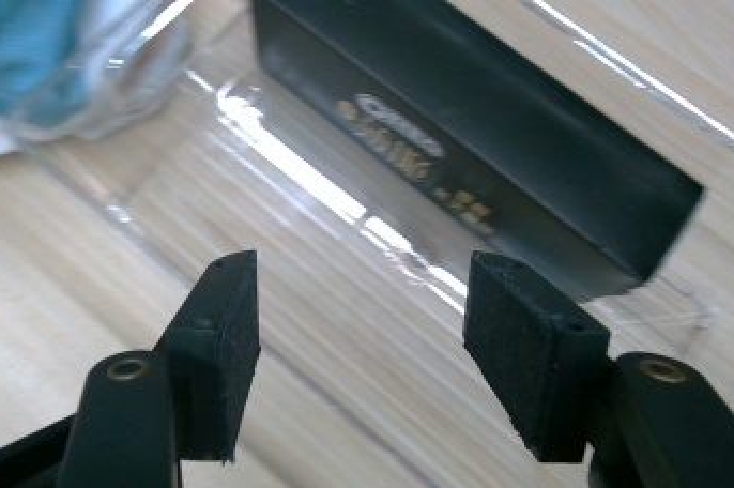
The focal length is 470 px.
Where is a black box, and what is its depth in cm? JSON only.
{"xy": [578, 204], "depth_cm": 16.3}
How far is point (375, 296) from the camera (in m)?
0.212
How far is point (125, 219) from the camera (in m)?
0.213
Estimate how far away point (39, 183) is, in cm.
21.5
